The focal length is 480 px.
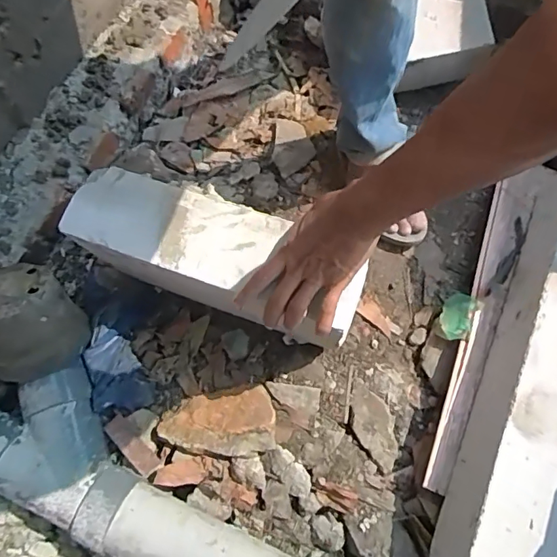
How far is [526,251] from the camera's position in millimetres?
743

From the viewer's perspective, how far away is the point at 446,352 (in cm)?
71.9

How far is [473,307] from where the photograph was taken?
707 millimetres

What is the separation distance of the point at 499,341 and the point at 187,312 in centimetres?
45.7

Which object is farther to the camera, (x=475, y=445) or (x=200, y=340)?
(x=200, y=340)

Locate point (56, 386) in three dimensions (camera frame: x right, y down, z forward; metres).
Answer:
(-0.289, 0.140, 0.627)

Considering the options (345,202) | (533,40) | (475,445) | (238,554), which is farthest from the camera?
(475,445)

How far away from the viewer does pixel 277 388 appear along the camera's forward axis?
0.693 metres

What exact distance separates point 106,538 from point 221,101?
71.8 centimetres

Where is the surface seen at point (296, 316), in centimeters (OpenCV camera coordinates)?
(2.0, 4.2, 52.3)

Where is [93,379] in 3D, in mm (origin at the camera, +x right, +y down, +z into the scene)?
(-251, 137, 653)

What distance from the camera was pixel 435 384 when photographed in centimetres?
70.8

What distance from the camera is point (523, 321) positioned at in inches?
25.37

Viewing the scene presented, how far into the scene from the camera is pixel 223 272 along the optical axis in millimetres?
546

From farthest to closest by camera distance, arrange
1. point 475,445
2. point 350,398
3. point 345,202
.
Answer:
point 350,398 > point 475,445 > point 345,202

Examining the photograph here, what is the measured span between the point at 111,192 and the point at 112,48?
39.1 cm

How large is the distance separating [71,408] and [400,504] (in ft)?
1.493

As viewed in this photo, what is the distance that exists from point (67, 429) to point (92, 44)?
63.9cm

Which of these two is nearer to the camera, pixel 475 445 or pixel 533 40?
pixel 533 40

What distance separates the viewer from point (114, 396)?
649 millimetres

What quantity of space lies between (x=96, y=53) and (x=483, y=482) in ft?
2.897

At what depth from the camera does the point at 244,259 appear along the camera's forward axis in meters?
0.548

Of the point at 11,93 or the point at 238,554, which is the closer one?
the point at 238,554
